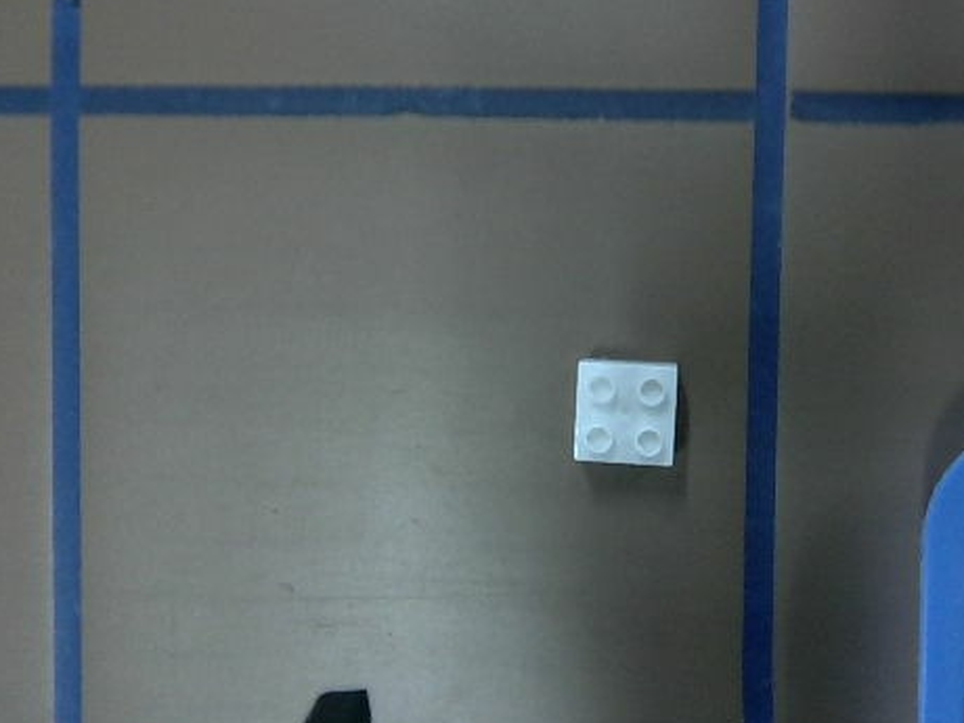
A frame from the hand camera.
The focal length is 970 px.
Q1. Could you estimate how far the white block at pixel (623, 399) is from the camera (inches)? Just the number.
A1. 12.6

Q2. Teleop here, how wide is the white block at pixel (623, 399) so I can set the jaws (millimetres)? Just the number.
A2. 32

